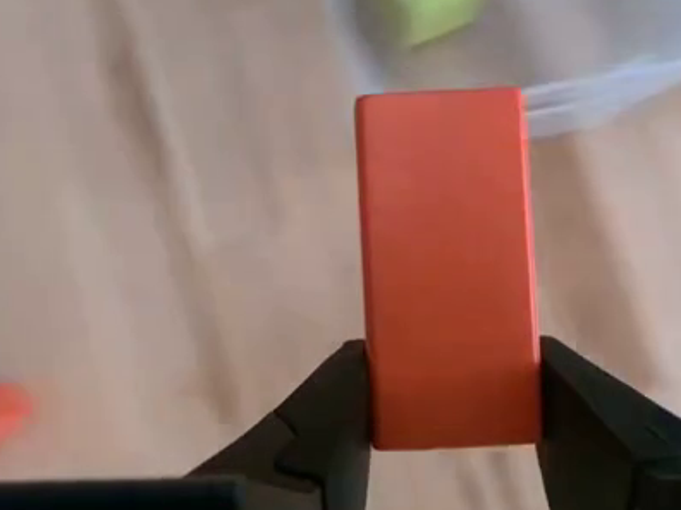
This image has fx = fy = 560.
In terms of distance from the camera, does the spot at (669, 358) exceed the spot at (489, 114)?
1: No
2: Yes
2: Yes
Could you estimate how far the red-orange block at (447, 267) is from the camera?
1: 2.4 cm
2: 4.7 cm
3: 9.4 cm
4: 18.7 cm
3: 9.4 cm
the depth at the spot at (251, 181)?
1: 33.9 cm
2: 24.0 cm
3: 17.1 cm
2: 24.0 cm
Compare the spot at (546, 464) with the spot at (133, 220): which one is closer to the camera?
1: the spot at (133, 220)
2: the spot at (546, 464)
2: the spot at (546, 464)
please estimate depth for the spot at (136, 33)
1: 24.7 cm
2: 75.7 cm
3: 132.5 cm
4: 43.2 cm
1: 24.7 cm
